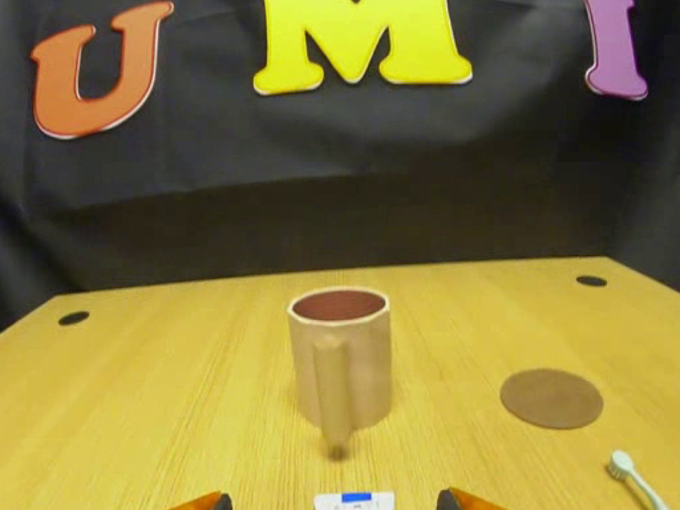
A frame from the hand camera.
the depth at the surface at 323,214? Give it in centimeters. Answer: about 63.7 cm
Looking at this photo, is the surface at 334,500 or the surface at 120,335 farther from where the picture was taken? Answer: the surface at 120,335
Checking: how far is the surface at 341,15 from my camera right now? Give it in centimeters. Answer: about 56.7 cm
Where along the depth axis is the surface at 537,356, counting from the camera? Give it in centimeters. Answer: about 37.3 cm
